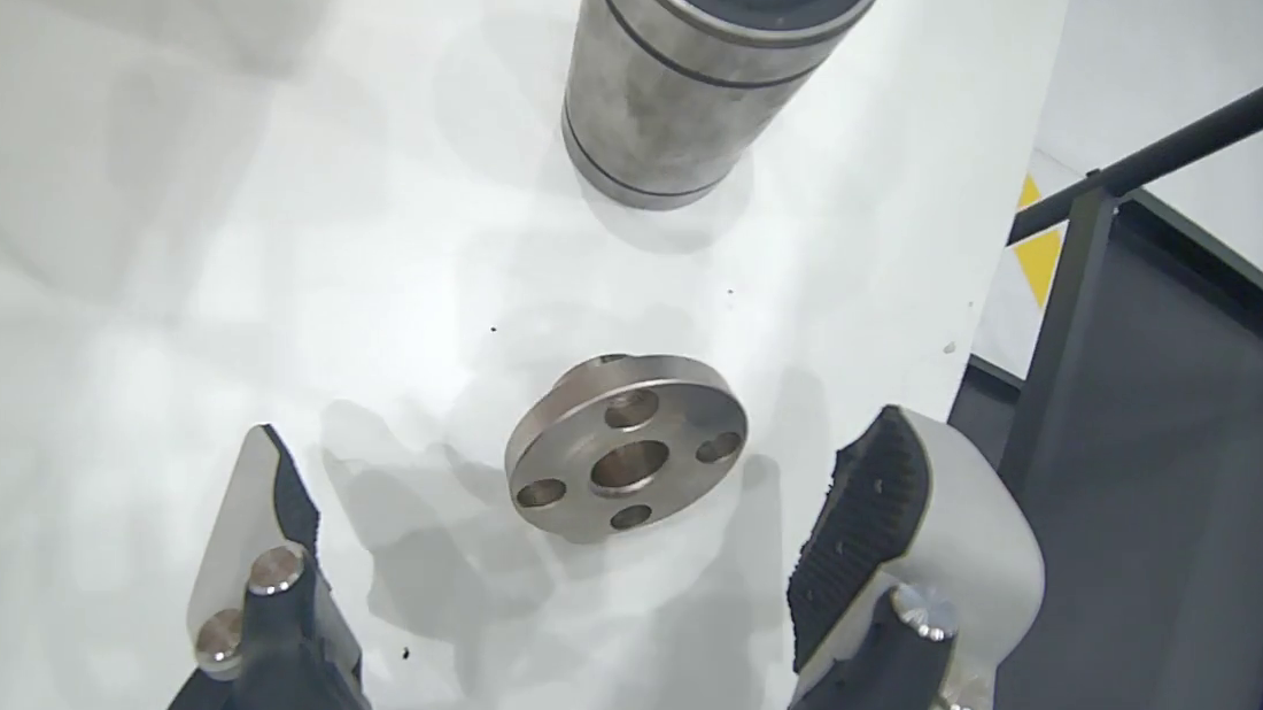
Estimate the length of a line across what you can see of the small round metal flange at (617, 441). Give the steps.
Physical size ≈ 4.9 cm
Edges: (508, 478), (738, 402)
Size in pixels = √((738 - 508)² + (478 - 402)²) = 242 px
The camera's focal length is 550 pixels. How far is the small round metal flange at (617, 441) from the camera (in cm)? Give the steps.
Distance from the camera = focal length × physical size / size in pixels = 550 × 4.9 / 242 = 11.1 cm
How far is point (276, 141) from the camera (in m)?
0.146
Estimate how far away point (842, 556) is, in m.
0.089
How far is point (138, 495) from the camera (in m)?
0.138
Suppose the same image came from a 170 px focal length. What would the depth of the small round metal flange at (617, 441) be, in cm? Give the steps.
Distance from the camera = focal length × physical size / size in pixels = 170 × 4.9 / 242 = 3.4 cm
